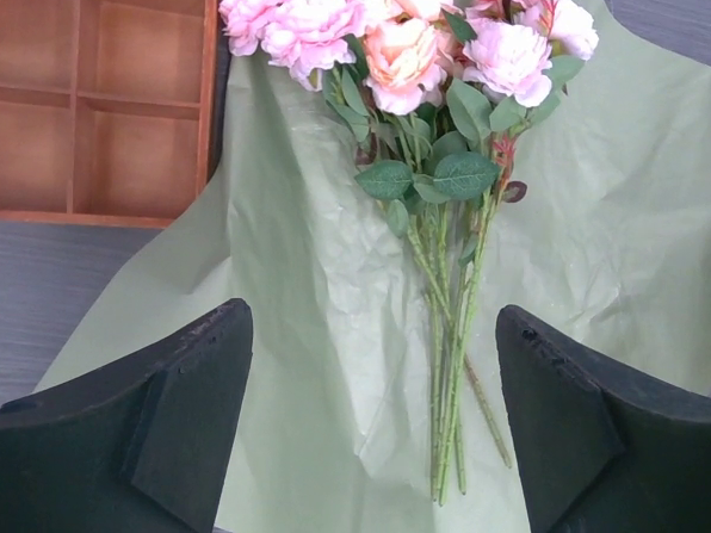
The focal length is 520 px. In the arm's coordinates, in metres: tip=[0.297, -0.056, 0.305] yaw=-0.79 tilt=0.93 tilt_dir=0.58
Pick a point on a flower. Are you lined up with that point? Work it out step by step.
Flower: pixel (400, 47)
Spot straight below the gripper: (292, 283)
Gap right in the image ≈ 0.071 m
Gap up in the image ≈ 0.166 m
Image right, in the arm's axes = (cos(yaw), sin(yaw)) = (cos(-0.79), sin(-0.79)) = (0.704, -0.710)
Image up, in the arm's axes = (-sin(yaw), cos(yaw)) = (0.710, 0.704)
Move = gap right × image right + gap up × image up = 0.071 × (0.704, -0.710) + 0.166 × (0.710, 0.704) = (0.168, 0.066) m
Goal = tip + move = (0.297, -0.056) + (0.168, 0.066) = (0.465, 0.010) m
Length of the move = √(0.168² + 0.066²) = 0.180 m
Lined up (within 0.02 m)? 0.180 ≥ 0.02, so no
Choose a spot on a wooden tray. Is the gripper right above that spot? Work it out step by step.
Wooden tray: pixel (44, 56)
Spot straight below the gripper: (292, 283)
Gap right in the image ≈ -0.179 m
Gap up in the image ≈ 0.166 m
Image right, in the arm's axes = (cos(yaw), sin(yaw)) = (cos(-0.79), sin(-0.79)) = (0.704, -0.710)
Image up, in the arm's axes = (-sin(yaw), cos(yaw)) = (0.710, 0.704)
Move = gap right × image right + gap up × image up = -0.179 × (0.704, -0.710) + 0.166 × (0.710, 0.704) = (-0.008, 0.244) m
Goal = tip + move = (0.297, -0.056) + (-0.008, 0.244) = (0.289, 0.188) m
Length of the move = √((-0.008)² + 0.244²) = 0.244 m
Lined up (within 0.02 m)? 0.244 ≥ 0.02, so no
